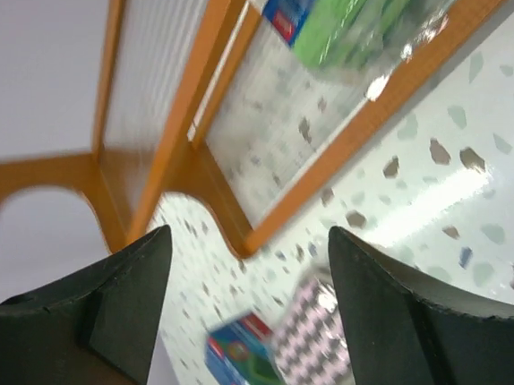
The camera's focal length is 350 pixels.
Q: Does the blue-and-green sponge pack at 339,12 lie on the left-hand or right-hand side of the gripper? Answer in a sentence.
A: For alignment with the blue-and-green sponge pack at 339,12, the direction of travel is right.
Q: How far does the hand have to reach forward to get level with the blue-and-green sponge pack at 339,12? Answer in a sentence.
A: Projected onto the approach axis, the distance from the fingertips to the blue-and-green sponge pack at 339,12 comes to 5.2 inches.
